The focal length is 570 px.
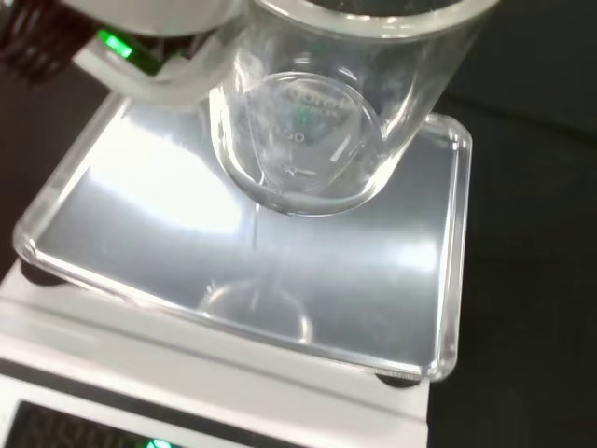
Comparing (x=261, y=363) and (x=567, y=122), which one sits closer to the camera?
(x=261, y=363)

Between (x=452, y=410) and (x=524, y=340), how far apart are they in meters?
0.07

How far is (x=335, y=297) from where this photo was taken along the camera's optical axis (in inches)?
9.70

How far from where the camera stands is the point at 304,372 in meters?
0.24

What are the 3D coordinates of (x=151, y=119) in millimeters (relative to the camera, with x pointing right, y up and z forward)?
(-74, 53, 284)

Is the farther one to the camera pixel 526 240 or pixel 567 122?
pixel 567 122

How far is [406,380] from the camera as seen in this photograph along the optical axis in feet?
0.78

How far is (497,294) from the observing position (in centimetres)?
34.3

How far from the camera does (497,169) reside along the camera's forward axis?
1.328 feet

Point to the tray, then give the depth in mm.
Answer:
(141,216), 253 mm

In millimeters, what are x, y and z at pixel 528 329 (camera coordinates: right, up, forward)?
(131, -61, 332)

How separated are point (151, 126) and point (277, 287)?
105mm

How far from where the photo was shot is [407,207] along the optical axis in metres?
0.28

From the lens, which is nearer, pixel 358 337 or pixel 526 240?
pixel 358 337

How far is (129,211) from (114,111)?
0.06m

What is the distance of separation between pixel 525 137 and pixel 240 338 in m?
0.30

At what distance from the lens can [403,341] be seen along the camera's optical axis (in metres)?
0.24

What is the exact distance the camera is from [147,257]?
0.24 meters
